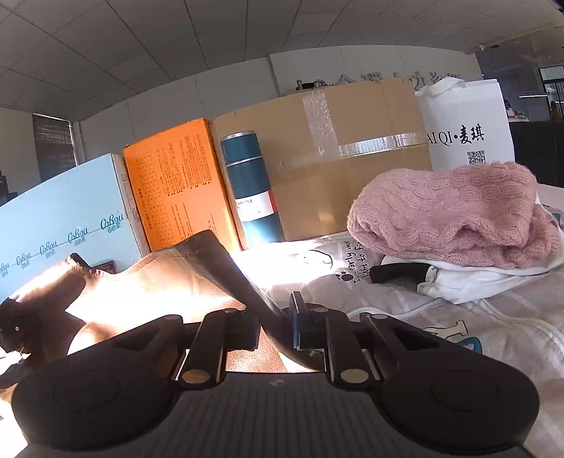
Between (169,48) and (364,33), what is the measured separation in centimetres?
273.1

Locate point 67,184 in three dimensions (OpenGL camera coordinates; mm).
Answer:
(-416, 88, -397)

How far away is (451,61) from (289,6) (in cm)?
355.9

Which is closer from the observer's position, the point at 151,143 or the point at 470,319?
the point at 470,319

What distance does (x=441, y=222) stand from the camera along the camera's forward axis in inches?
8.29

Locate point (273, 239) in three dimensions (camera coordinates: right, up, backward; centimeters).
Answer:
(-1.4, -1.8, -44.0)

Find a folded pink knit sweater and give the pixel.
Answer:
[453, 210]

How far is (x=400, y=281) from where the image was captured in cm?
25.9

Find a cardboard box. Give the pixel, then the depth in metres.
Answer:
[338, 156], 0.466 metres

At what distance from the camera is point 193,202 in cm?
49.6

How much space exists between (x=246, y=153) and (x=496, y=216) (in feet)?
1.135

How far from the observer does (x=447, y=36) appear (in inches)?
117.75

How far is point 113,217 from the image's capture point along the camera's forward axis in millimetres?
440

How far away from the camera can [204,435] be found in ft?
0.122

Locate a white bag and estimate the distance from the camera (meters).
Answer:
(464, 123), 0.440 meters

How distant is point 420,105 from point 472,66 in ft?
18.626

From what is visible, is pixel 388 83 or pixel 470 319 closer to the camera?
pixel 470 319

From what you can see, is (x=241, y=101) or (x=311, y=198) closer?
(x=311, y=198)

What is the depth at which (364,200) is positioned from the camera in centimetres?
26.4

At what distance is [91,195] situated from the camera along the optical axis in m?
0.419
